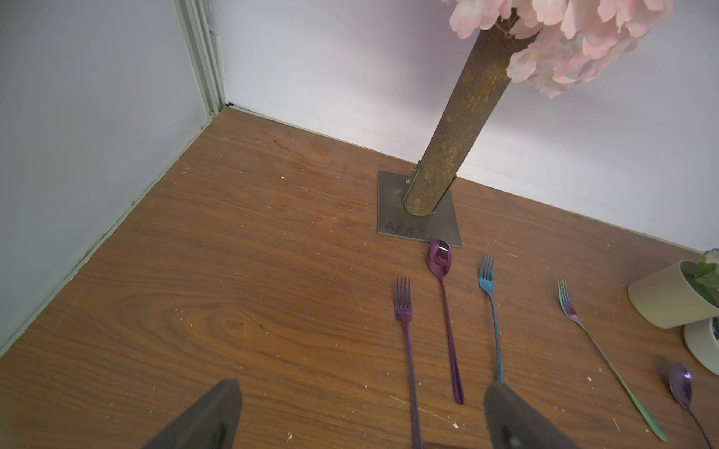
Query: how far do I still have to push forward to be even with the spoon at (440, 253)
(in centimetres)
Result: Around 28.8 cm forward.
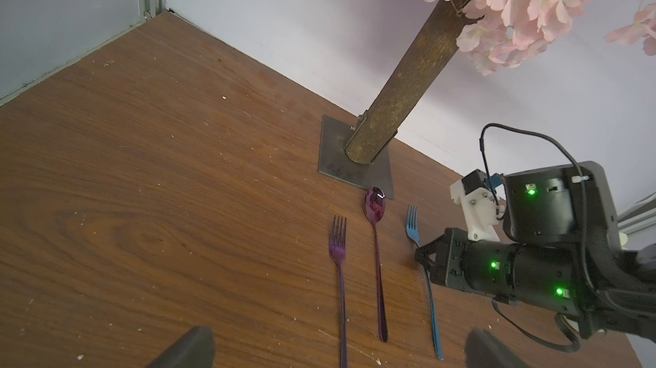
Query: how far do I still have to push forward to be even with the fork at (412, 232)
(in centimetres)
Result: Around 31.7 cm forward.
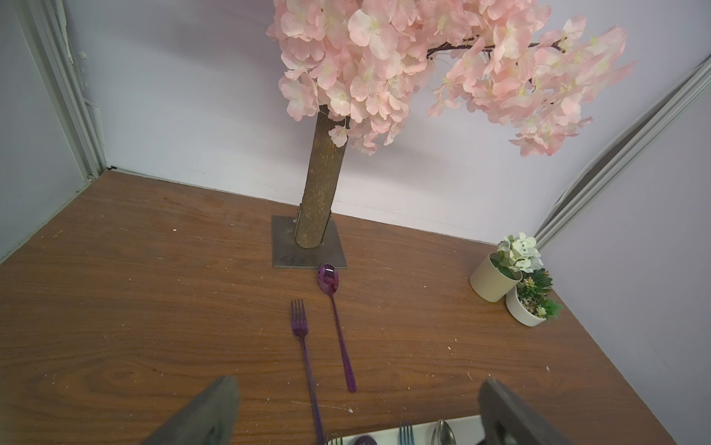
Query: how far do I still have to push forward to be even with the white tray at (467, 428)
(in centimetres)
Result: Around 15.8 cm forward.
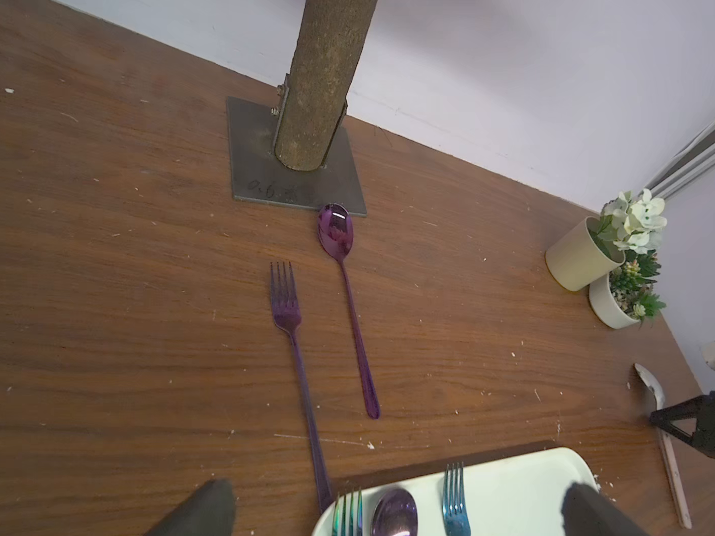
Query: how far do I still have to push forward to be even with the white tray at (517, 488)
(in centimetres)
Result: Around 16.8 cm forward.
